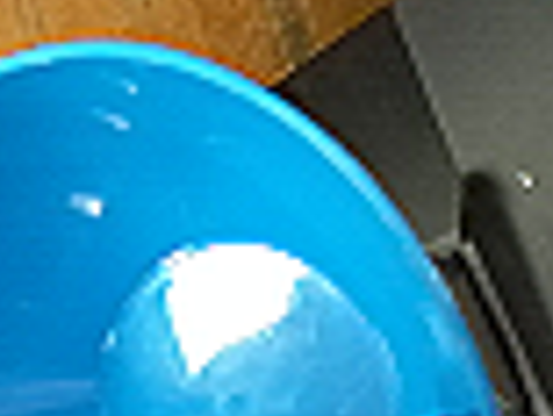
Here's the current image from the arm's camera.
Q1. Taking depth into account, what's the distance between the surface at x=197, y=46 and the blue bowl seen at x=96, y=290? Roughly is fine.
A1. Roughly 93 centimeters

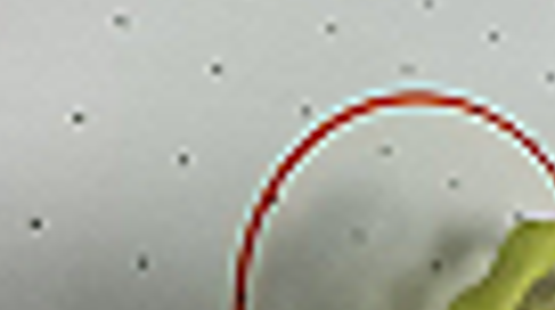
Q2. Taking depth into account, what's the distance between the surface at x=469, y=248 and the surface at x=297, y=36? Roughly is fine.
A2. Roughly 8 centimeters

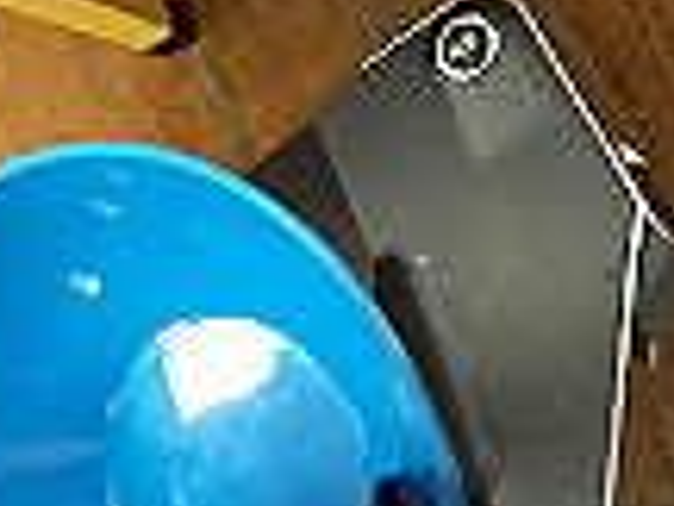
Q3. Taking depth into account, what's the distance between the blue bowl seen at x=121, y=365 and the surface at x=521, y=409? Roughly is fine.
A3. Roughly 37 centimeters

